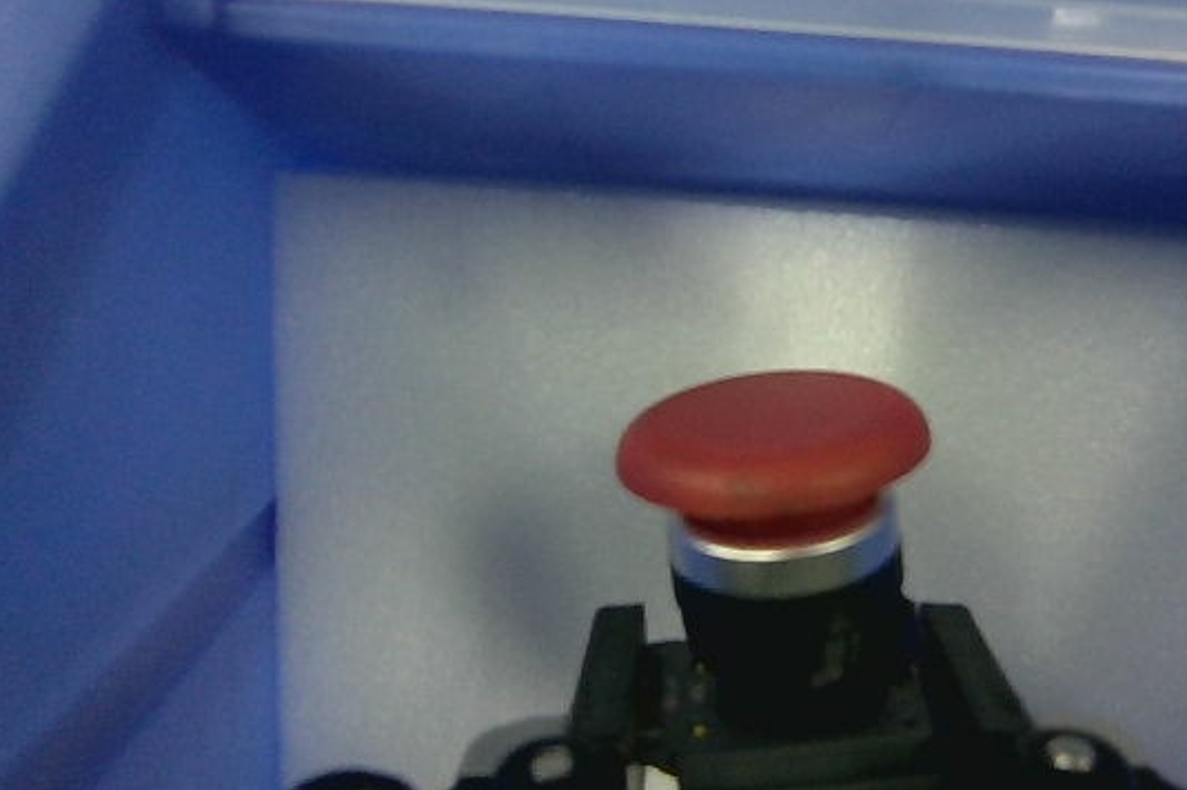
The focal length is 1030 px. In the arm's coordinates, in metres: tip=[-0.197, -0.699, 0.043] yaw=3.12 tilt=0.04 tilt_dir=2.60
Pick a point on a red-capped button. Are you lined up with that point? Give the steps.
Red-capped button: pixel (768, 460)
Where the gripper would land: (781, 666)
Gap right in the picture ≈ -0.004 m
Gap up in the picture ≈ 0.040 m
Picture right, in the arm's axes = (cos(yaw), sin(yaw)) = (cos(3.12), sin(3.12)) = (-1.000, 0.022)
Picture up, in the arm's axes = (-sin(yaw), cos(yaw)) = (-0.022, -1.000)
Move = gap right · picture right + gap up · picture up = -0.004 · (-1.000, 0.022) + 0.040 · (-0.022, -1.000) = (0.003, -0.040) m
New position = tip + move = (-0.197, -0.699) + (0.003, -0.040) = (-0.194, -0.739) m
Length of the move = √(0.003² + (-0.040)²) = 0.040 m
Lined up (within 0.02 m)? 0.040 ≥ 0.02, so no
